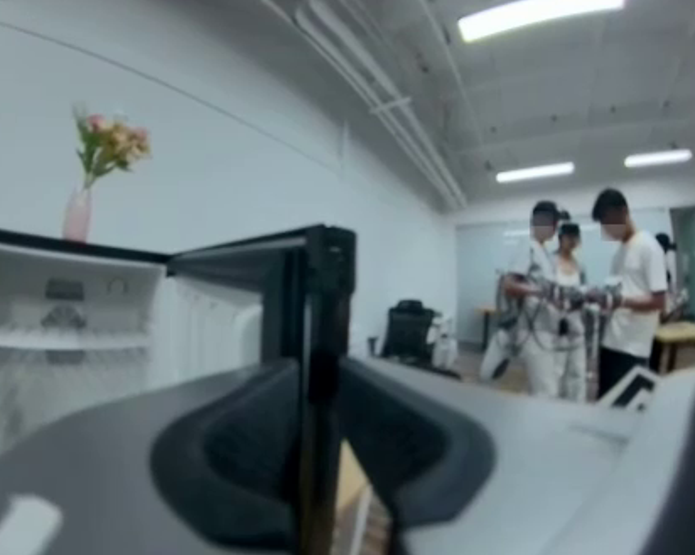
Could you estimate how far point (373, 88) is from the camera? Round it.
Approximately 6 feet
Could you estimate how far point (442, 120) is from the camera? Round it.
Approximately 12 feet
Could you estimate how far point (439, 149) is from the camera? Round it.
Approximately 11 feet
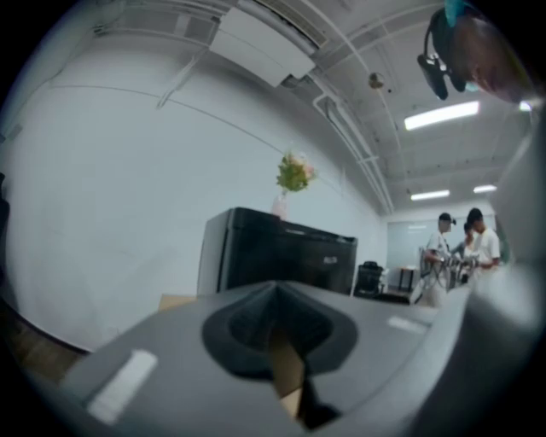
Could you estimate how far point (349, 220) is from the camera? Round it.
Approximately 7 feet
Could you estimate how far point (288, 209) is from the camera? Round it.
Approximately 4 feet
